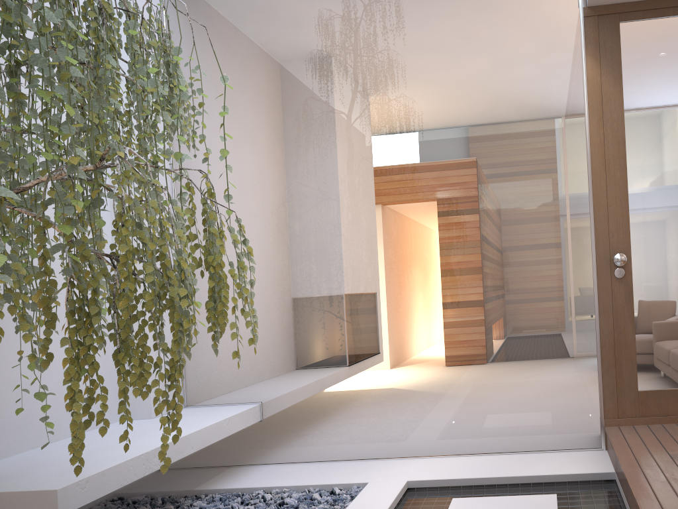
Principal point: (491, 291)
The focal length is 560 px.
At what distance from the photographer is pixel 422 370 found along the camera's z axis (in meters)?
3.37

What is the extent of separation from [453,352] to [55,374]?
6.69ft

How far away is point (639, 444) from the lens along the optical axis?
2.88 metres

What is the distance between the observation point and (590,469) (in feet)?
9.70

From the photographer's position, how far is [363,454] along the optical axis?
134 inches

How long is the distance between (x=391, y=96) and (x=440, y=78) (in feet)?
1.03

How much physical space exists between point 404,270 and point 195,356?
1.43 metres

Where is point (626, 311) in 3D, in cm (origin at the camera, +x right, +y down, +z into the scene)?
(77, 11, 326)

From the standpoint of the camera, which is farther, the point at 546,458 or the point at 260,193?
the point at 260,193

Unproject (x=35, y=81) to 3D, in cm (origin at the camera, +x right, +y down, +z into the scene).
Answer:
(-124, -56, 149)

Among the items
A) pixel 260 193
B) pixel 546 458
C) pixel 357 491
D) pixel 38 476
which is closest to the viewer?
pixel 38 476

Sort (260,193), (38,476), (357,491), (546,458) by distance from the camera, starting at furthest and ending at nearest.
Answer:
1. (260,193)
2. (546,458)
3. (357,491)
4. (38,476)

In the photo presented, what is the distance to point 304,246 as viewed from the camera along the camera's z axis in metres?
3.42

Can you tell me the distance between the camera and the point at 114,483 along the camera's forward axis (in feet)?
7.45

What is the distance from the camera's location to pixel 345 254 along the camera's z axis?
3.40 metres

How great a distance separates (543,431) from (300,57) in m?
2.73

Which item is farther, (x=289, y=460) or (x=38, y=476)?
(x=289, y=460)

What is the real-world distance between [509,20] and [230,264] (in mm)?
2495

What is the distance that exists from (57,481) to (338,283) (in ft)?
5.44

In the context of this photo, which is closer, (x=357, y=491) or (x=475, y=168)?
(x=357, y=491)

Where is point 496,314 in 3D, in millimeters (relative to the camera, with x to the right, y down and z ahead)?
(10, 133, 3329)

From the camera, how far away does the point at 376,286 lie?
339 centimetres

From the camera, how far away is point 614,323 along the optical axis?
10.7ft
